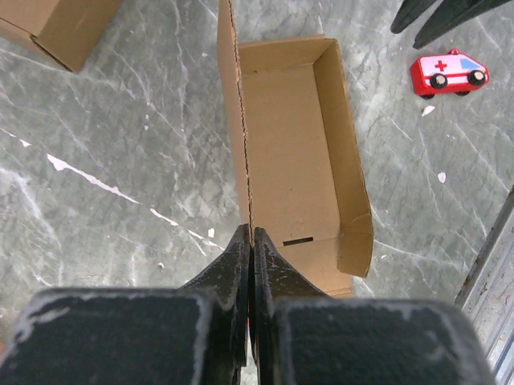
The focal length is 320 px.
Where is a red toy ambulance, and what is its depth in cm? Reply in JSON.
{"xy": [452, 72], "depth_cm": 30.7}
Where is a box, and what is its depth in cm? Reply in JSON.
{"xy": [300, 180], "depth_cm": 31.8}
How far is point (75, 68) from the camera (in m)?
0.301
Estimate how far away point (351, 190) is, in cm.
29.9
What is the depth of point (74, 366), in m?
0.032
